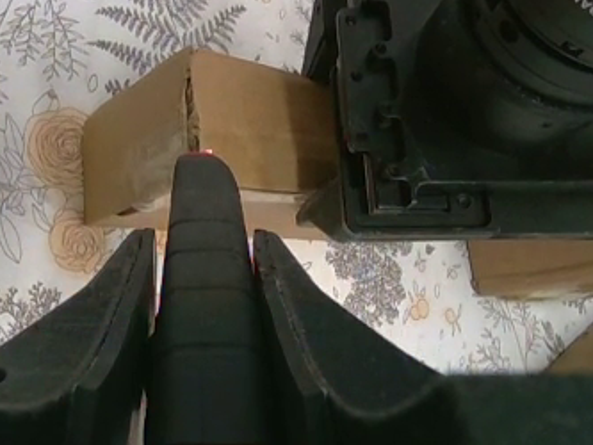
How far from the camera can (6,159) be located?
283 mm

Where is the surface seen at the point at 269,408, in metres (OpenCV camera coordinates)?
(-0.004, 0.025, 0.097)

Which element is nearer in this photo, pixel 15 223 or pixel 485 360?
pixel 15 223

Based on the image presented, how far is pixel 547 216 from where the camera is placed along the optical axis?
0.771 ft

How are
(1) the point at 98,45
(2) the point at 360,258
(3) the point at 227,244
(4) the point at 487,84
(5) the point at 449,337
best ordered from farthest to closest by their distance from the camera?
(5) the point at 449,337
(2) the point at 360,258
(1) the point at 98,45
(4) the point at 487,84
(3) the point at 227,244

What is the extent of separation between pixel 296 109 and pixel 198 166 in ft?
0.31

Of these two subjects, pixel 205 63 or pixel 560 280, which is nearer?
pixel 205 63

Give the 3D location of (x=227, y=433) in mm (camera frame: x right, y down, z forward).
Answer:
(-9, 27, 92)

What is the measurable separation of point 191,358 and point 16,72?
235mm

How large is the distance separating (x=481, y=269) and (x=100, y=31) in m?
0.27

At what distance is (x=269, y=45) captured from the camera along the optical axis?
0.39 m

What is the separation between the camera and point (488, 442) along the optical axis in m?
0.04

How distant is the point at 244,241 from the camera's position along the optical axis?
13.8 cm

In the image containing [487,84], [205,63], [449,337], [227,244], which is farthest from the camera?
[449,337]

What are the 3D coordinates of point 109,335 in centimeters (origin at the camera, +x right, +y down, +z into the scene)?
(-2.4, 1.4, 8.9)

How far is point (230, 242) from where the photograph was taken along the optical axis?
0.13 meters

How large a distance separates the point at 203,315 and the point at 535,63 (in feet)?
0.36

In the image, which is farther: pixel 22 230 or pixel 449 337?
pixel 449 337

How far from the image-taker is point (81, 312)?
96 mm

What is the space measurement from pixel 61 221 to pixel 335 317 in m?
0.22

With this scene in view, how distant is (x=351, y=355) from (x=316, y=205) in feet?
0.58

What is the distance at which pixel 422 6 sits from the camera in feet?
0.74

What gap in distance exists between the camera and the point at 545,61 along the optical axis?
0.568ft
